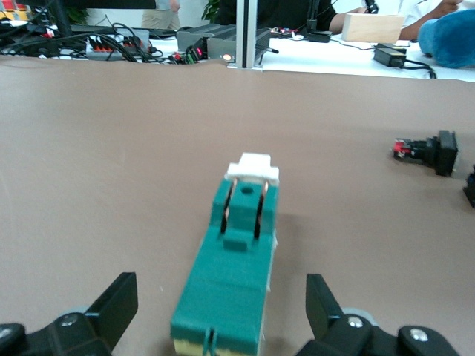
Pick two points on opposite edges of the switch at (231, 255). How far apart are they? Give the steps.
Real size ≈ 4.5 cm
Edges: (197, 251), (272, 262)
Size in the image = sqrt((272 - 197)^2 + (262 - 251)^2) = 76 px
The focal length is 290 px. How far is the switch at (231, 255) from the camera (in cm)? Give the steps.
Depth = focal length * real size / size in the image = 290 * 4.5 / 76 = 17.2 cm
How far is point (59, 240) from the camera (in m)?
0.219
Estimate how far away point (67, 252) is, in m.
0.210
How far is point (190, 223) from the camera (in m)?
0.238
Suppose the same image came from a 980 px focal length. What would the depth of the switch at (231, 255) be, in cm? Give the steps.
Depth = focal length * real size / size in the image = 980 * 4.5 / 76 = 58.0 cm
